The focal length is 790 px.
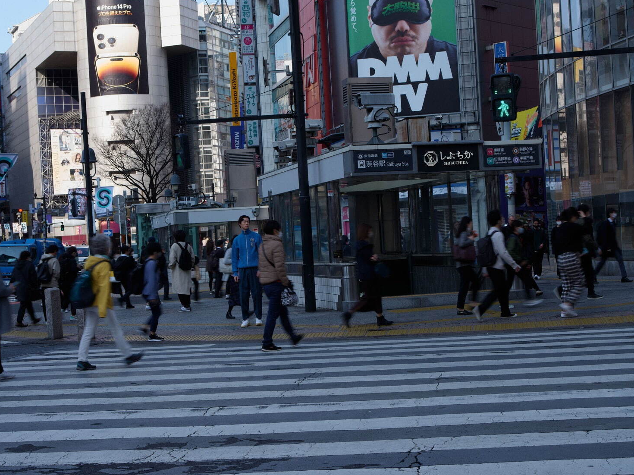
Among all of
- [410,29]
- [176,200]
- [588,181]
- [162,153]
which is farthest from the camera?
[162,153]

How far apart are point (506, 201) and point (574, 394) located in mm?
35283

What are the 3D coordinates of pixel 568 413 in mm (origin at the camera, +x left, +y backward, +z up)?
(-2007, -6320, -1407)

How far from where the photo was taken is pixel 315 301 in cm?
1747

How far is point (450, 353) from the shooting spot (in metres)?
10.2

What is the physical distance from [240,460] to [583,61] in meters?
23.4

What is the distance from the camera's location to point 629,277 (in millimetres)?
22230

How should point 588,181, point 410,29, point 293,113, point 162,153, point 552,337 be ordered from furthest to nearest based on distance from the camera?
1. point 162,153
2. point 410,29
3. point 588,181
4. point 293,113
5. point 552,337

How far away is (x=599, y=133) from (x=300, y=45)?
12044 millimetres

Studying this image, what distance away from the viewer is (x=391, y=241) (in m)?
20.1

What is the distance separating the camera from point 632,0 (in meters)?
22.8

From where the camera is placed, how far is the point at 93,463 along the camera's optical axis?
5583 mm

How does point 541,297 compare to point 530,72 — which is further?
point 530,72

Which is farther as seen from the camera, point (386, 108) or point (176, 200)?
point (176, 200)

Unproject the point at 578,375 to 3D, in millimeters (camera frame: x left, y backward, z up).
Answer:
(-2627, -7972, -1388)

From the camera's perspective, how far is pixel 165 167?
65.9 meters

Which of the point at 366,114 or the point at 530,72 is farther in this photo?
the point at 530,72

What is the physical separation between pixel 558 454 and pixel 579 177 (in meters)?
22.6

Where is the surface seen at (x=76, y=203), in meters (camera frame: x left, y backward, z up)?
(9.93, -32.69, 1.39)

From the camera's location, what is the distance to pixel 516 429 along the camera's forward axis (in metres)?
5.94

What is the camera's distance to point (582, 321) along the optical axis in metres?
12.9

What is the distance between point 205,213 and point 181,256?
17195mm

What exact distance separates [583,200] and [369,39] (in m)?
15.6
